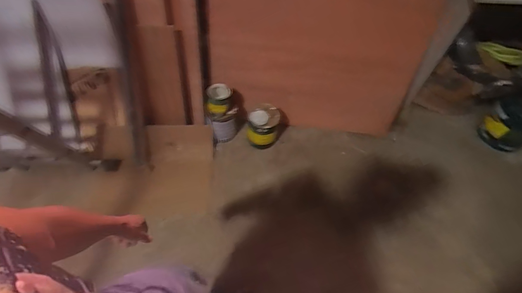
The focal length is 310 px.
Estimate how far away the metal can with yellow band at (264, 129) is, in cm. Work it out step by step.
Edges: (264, 103), (264, 148)
Actual size ≈ 24.0 cm
Size in pixels = 148 - 103 = 45 px
Distance = focal length × actual size / size in pixels = 310 × 24.0 / 45 = 165.3 cm
